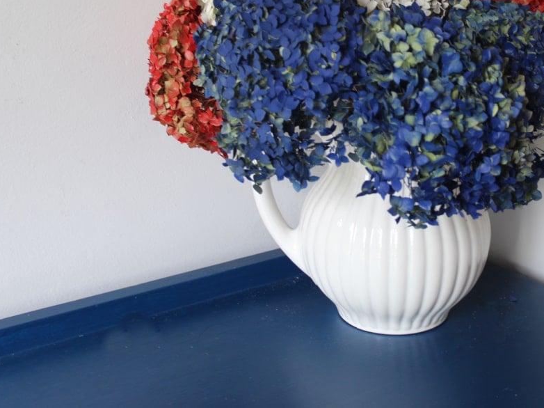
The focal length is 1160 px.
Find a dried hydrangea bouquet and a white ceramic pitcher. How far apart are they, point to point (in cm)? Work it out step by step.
Dried hydrangea bouquet: pixel (373, 98), depth ≈ 107.6 cm
White ceramic pitcher: pixel (378, 254), depth ≈ 121.7 cm
Gap in the image plane ≈ 16.0 cm
Depth gap = 121.7 - 107.6 = 14.1 cm
Distance = √(gap in the image plane² + depth gap²) = √(16.0² + 14.1²) = 21.3 cm
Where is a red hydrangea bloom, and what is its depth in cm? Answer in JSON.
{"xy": [180, 74], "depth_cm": 119.2}
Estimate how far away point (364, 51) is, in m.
1.086
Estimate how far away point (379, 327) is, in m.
1.281
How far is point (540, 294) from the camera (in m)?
1.396
